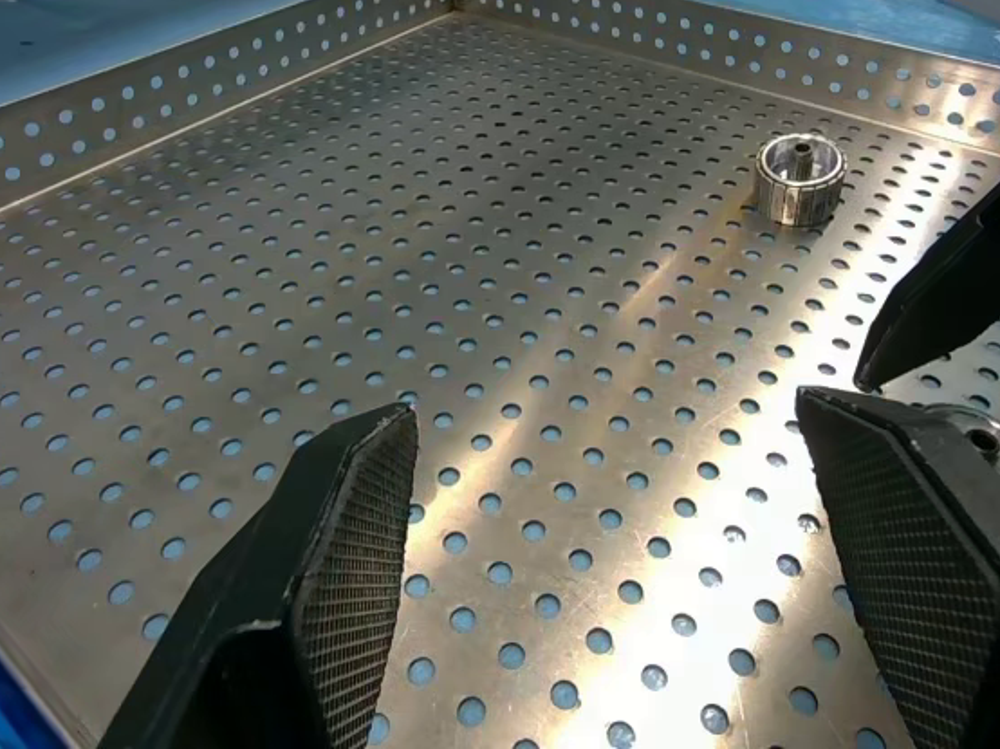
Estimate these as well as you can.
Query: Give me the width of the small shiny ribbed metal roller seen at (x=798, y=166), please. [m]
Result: Approximately 0.034 metres.
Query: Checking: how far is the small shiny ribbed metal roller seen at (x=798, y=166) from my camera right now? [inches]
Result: The camera is 11.9 inches from the small shiny ribbed metal roller seen at (x=798, y=166).
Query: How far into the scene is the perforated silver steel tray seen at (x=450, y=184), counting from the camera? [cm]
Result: It's roughly 33.6 centimetres from the lens.
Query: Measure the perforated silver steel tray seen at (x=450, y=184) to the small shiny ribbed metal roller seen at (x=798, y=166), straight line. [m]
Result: 0.155 metres
